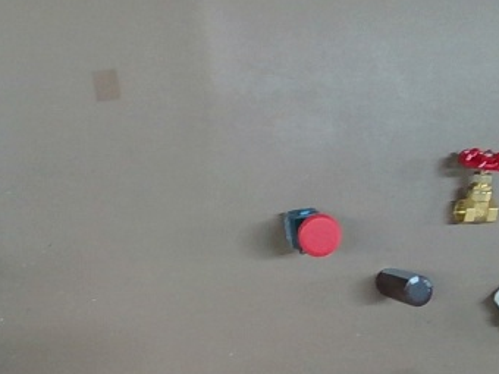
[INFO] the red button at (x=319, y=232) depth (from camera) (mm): 507
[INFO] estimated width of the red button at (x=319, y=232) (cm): 3.9
